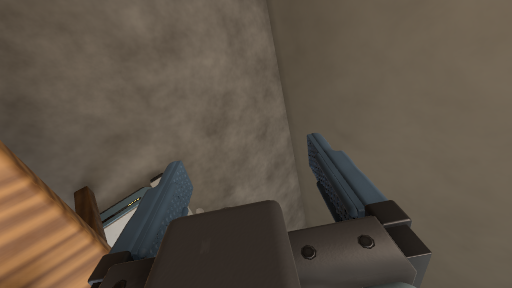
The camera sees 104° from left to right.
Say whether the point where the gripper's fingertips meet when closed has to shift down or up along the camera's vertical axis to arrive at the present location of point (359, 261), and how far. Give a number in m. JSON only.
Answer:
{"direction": "down", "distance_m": 0.019}

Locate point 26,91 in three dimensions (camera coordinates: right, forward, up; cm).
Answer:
(-91.4, 80.4, 20.9)

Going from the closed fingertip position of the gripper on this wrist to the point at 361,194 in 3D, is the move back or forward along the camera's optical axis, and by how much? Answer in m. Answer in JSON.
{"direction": "back", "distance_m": 0.068}

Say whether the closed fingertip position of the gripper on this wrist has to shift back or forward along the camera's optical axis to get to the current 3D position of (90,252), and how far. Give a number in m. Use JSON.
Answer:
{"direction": "forward", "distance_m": 0.274}

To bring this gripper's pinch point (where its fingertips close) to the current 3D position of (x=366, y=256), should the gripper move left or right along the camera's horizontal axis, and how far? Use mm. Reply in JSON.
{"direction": "right", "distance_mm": 39}

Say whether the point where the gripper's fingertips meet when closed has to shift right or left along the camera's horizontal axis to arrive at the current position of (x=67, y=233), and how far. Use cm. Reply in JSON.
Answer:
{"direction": "left", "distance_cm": 36.4}

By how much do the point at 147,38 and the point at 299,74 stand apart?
106.1cm

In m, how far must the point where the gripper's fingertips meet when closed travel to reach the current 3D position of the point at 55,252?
0.489

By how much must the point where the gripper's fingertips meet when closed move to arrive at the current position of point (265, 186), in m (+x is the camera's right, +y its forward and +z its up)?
(0.100, 1.815, -0.401)

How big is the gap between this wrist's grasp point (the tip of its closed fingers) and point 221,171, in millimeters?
1442

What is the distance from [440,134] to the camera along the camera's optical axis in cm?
113.3

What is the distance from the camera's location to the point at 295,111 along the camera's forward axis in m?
1.832

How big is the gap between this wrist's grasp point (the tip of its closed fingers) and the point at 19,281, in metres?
0.526

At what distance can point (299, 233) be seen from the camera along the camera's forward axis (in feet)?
0.224

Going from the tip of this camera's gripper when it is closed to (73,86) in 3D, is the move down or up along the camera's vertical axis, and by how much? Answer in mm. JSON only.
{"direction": "up", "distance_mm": 268}

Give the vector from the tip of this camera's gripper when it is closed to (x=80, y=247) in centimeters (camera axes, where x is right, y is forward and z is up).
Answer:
(-35.6, 26.0, -20.0)

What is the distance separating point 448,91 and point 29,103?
1898 mm

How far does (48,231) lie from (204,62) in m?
1.121

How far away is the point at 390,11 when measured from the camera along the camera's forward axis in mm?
1017

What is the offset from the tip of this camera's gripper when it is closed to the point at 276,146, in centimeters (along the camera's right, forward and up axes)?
(20.4, 178.6, -1.0)
